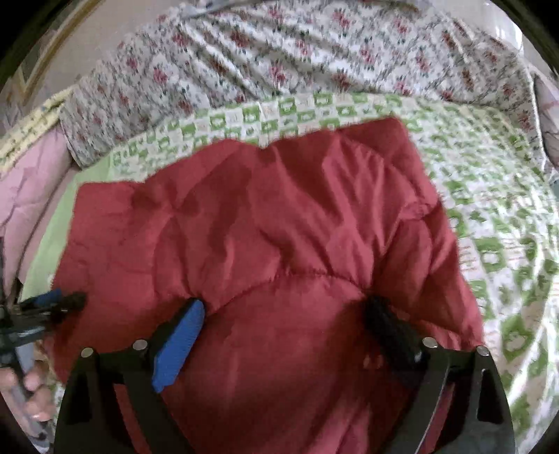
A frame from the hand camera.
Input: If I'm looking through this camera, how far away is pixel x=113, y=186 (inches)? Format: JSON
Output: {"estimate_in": 8.5}
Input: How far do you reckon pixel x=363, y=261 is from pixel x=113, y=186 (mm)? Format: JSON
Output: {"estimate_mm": 302}
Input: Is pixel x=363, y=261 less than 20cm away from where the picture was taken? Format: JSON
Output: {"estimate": true}
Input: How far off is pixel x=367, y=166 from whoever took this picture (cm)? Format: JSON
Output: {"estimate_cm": 12.1}
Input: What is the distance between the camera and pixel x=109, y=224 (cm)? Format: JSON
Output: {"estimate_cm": 18.0}
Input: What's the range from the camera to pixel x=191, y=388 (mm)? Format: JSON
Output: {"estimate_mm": 82}
